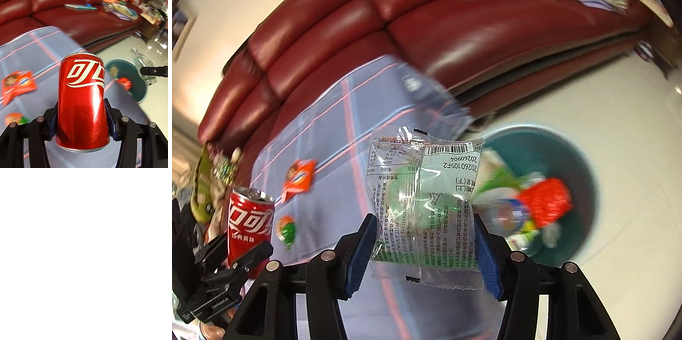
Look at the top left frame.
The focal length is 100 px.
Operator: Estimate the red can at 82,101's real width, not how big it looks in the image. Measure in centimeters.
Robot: 4.5 centimetres
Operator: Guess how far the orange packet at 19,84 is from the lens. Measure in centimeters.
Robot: 20.0 centimetres
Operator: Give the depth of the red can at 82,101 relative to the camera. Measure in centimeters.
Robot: 8.3 centimetres
